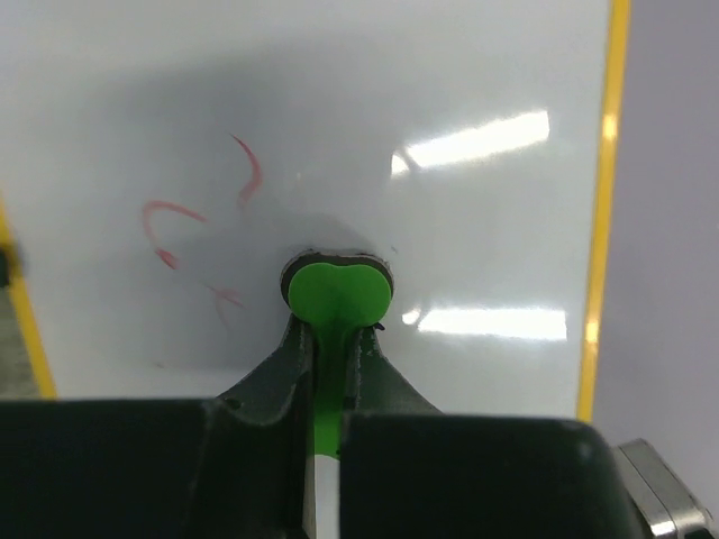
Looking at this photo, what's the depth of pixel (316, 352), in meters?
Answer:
Roughly 0.129 m.
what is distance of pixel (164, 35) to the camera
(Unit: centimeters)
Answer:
Roughly 13.2 cm.
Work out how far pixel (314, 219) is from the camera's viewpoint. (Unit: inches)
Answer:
Roughly 5.8 in.
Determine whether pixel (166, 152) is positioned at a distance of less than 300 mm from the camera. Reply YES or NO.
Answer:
YES.
